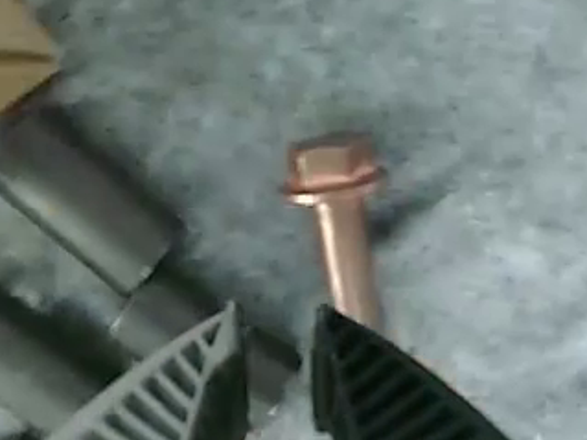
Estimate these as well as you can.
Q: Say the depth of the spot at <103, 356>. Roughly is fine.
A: The spot at <103, 356> has a depth from the camera of 16 centimeters.
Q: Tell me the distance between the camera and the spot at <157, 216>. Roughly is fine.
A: From the look of it, the spot at <157, 216> is 15 centimeters from the camera.
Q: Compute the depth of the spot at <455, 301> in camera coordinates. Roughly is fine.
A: The estimated depth of the spot at <455, 301> from the camera is 15 centimeters.
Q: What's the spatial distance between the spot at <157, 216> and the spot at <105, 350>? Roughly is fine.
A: The 3D distance between the spot at <157, 216> and the spot at <105, 350> comes to 3 centimeters.
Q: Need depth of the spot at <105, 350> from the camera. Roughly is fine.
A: The spot at <105, 350> is at a depth of 16 centimeters.
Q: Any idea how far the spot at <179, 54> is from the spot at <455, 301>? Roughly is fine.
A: The spot at <179, 54> and the spot at <455, 301> sit about 7 centimeters from each other.
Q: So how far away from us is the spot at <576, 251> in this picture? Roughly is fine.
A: From where the picture was taken, the spot at <576, 251> is about 15 centimeters away.
